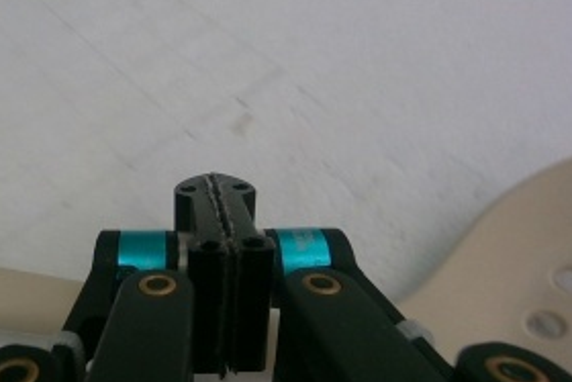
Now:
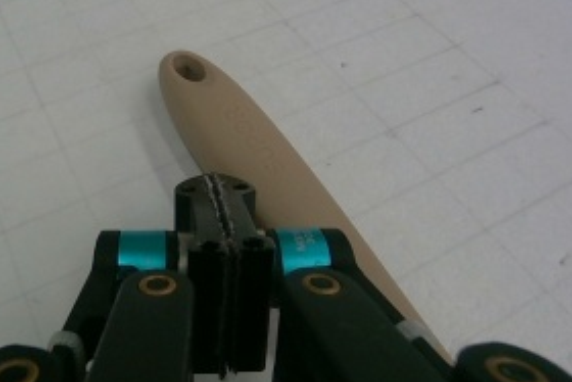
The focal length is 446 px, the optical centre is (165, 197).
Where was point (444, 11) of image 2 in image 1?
out of view
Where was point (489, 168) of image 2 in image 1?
[132, 38]
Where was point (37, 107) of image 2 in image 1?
out of view
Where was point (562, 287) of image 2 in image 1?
[160, 94]
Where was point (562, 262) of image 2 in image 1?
[165, 82]
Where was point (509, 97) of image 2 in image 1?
out of view
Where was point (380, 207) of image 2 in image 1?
[47, 72]
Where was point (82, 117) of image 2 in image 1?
out of view
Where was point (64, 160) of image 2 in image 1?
out of view
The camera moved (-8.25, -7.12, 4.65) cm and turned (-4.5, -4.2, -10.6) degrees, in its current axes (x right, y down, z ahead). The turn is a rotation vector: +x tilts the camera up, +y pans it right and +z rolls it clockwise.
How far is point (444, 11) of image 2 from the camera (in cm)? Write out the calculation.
In image 1: out of view, so can't triangulate
Estimated depth ≈ 16.7 cm
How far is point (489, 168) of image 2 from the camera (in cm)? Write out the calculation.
In image 1: (132, 38)
Lens distortion: small
Without the rotation = (132, 38) rotated by (4.5, 4.2, 10.6) degrees = (198, -3)
Parallax in x = 198 - 489 = -291 px
Pixels from centre = 198 - 165 = 33 px
Depth = (focal length * move right - pixels from centre * move ahead) / parallax = (446 * (-8.25) - 33 * 4.65) / (-291) = (-3679.5 - 153.45) / (-291) = -3832.95 / (-291) = 13.2 cm
